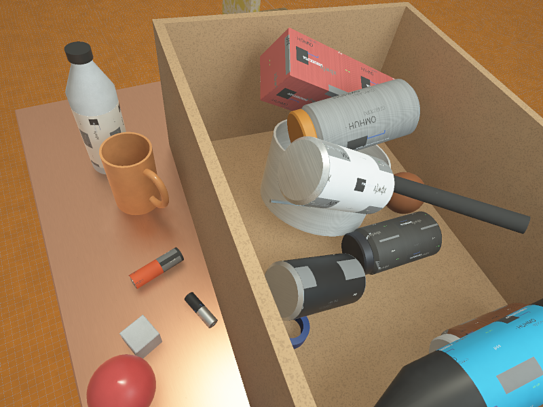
Work out how far the block at pixel (x=141, y=337) is from the camera's viewpoint. (in meters)
Answer: 0.42 m
What is the direct line distance between the box at pixel (x=309, y=72) and the jar at pixel (x=359, y=116)? (in meters)
Answer: 0.10 m
is the box at pixel (x=309, y=72) further away than 1.1 m from cam
(Y/N)
Answer: N
What depth would a depth sensor at the camera report for the jar at pixel (x=359, y=116)? (in meters)
Answer: 0.43 m
Could you work out the distance between the block at pixel (x=141, y=337) and the point at (x=350, y=324)? (in meters)
Answer: 0.26 m
Distance of the point at (x=242, y=190) from the lens? (in meters)
Answer: 0.60 m
Camera distance of the point at (x=492, y=79)? (in meters)
Answer: 0.49 m
